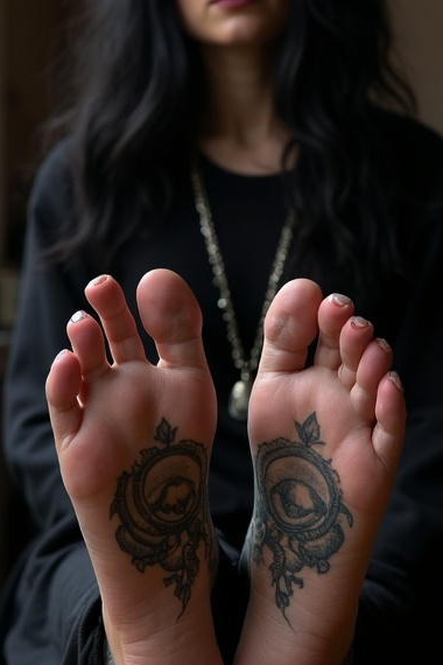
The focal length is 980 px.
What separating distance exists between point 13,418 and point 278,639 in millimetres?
551

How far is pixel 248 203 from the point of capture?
1.18 metres

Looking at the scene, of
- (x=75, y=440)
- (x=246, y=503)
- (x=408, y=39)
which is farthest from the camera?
(x=408, y=39)

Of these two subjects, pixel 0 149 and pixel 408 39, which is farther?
pixel 408 39

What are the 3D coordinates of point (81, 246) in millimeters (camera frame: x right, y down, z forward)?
(-166, -101, 1162)

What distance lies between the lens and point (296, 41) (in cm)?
116

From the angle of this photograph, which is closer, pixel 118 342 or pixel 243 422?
pixel 118 342

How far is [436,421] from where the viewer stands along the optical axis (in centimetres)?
106

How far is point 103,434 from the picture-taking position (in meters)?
0.68

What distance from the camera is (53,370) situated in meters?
0.67

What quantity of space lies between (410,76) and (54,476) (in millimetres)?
1917

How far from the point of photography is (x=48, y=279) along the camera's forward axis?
117cm

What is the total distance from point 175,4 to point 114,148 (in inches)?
7.8

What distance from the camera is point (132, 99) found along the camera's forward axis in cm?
123

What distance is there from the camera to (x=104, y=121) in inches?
47.7

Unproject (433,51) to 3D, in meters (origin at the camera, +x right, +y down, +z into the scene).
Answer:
(0.57, -0.75, 2.63)

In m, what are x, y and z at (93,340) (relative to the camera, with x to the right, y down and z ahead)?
(-0.09, 0.01, 0.68)

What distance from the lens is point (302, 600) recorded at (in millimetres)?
702

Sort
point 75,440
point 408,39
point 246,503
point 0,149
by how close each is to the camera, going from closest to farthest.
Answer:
point 75,440 < point 246,503 < point 0,149 < point 408,39

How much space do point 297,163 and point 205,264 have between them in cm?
17

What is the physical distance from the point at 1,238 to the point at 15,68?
45 centimetres

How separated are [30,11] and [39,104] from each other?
0.21 m

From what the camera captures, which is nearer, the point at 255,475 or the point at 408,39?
the point at 255,475
